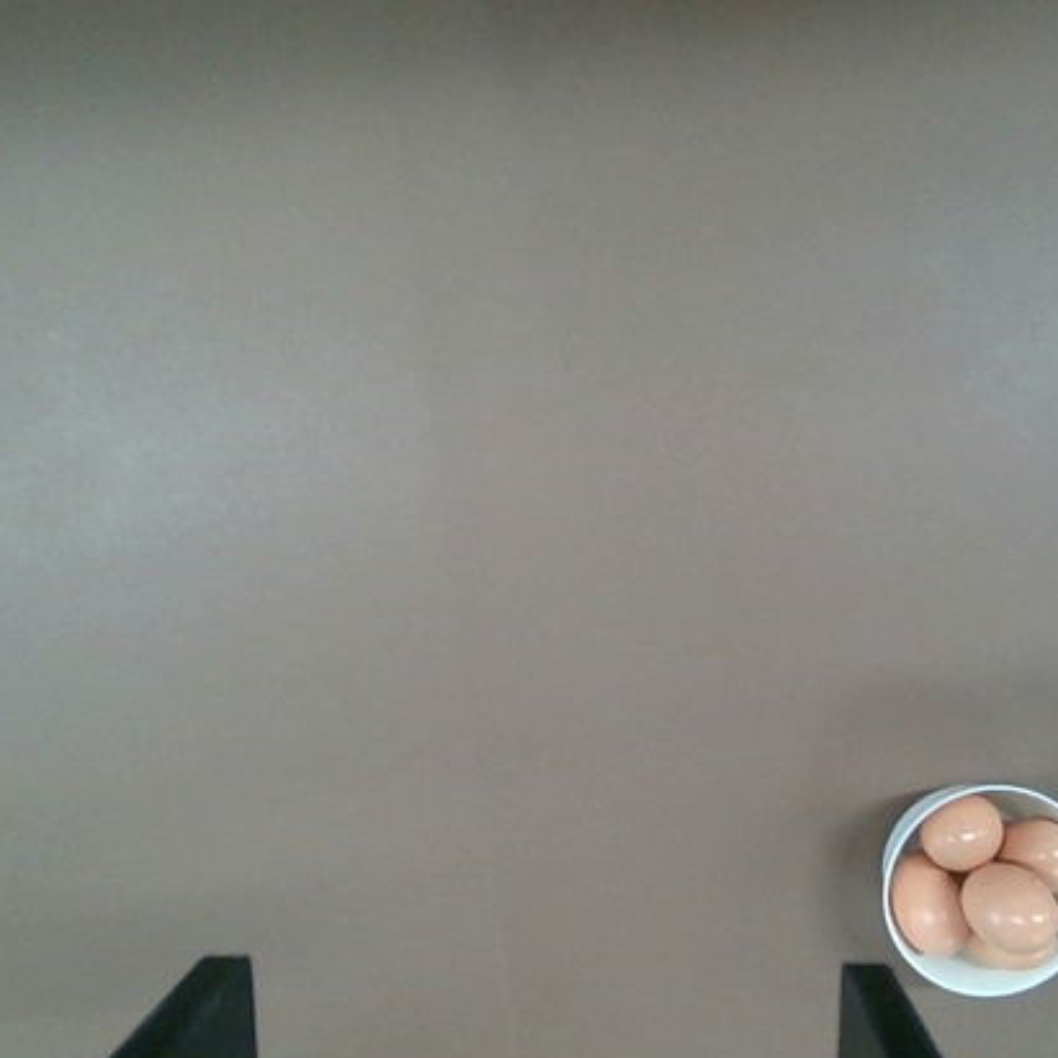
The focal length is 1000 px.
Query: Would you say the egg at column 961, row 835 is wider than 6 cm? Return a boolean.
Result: False
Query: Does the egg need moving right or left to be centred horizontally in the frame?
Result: Left.
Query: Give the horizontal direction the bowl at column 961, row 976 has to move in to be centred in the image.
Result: Left.
